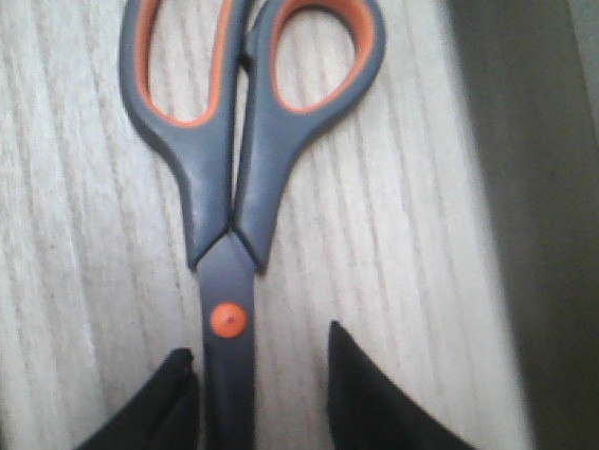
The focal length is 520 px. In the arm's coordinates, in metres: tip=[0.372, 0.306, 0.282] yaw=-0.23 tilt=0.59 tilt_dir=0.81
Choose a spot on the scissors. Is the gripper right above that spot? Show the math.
Scissors: at (229, 212)
Where the gripper would land: (231, 371)
Offset right in the picture ≈ 0.000 m
Offset up in the picture ≈ 0.045 m
Picture right, in the arm's axes = (cos(yaw), sin(yaw)) = (cos(-0.23), sin(-0.23)) = (0.974, -0.228)
Picture up, in the arm's axes = (-sin(yaw), cos(yaw)) = (0.228, 0.974)
Move = offset right · picture right + offset up · picture up = 0.000 · (0.974, -0.228) + 0.045 · (0.228, 0.974) = (0.010, 0.044) m
New position = tip + move = (0.372, 0.306) + (0.010, 0.044) = (0.382, 0.350) m
Length of the move = √(0.010² + 0.044²) = 0.045 m
Lined up (within 0.02 m)? 0.045 ≥ 0.02, so no
